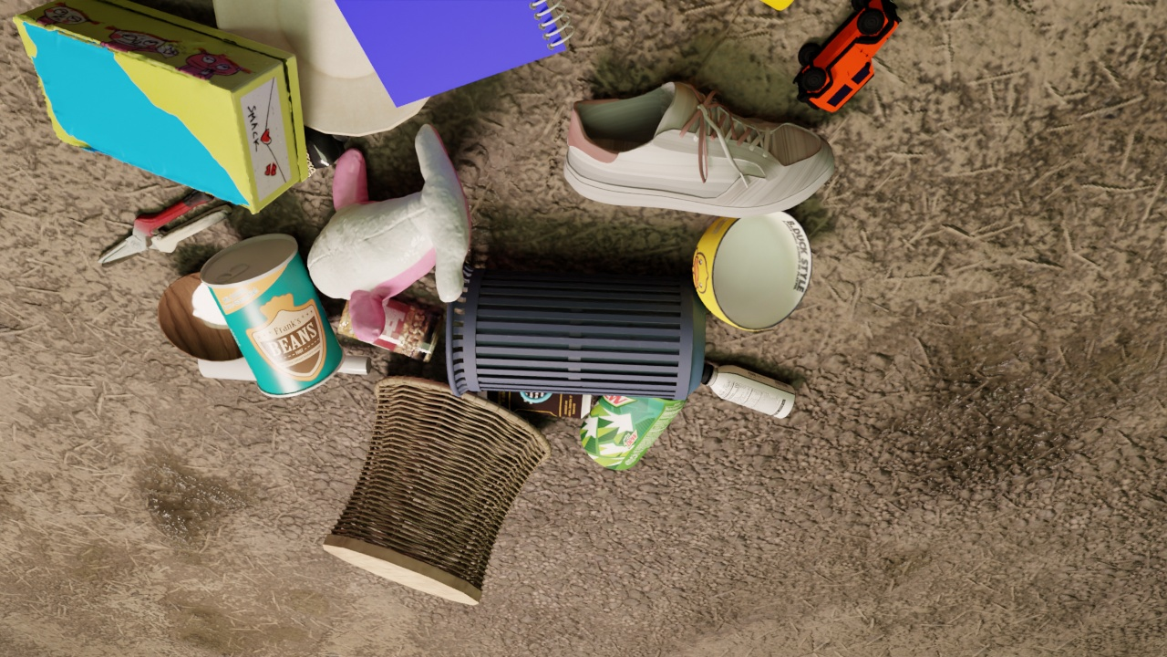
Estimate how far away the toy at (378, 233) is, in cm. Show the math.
Opposite edges: (358, 150), (359, 339)
True size ≈ 18.3 cm
Size in the image = √((359 − 358)² + (339 − 150)²) = 189 px
Focal length ≈ 840 px
Distance = focal length × true size / size in the image = 840 × 18.3 / 189 = 81.3 cm
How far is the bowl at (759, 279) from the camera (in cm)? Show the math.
Opposite edges: (691, 270), (812, 270)
True size ≈ 11.6 cm
Size in the image = 812 − 691 = 121 px
Distance = focal length × true size / size in the image = 840 × 11.6 / 121 = 80.5 cm
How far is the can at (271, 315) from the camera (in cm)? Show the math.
Opposite edges: (238, 241), (302, 393)
True size ≈ 17.6 cm
Size in the image = √((302 − 238)² + (393 − 241)²) = 165 px
Distance = focal length × true size / size in the image = 840 × 17.6 / 165 = 89.6 cm
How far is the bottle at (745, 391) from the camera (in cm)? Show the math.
Opposite edges: (709, 375), (793, 404)
True size ≈ 10.3 cm
Size in the image = √((793 − 709)² + (404 − 375)²) = 89 px
Distance = focal length × true size / size in the image = 840 × 10.3 / 89 = 97.2 cm
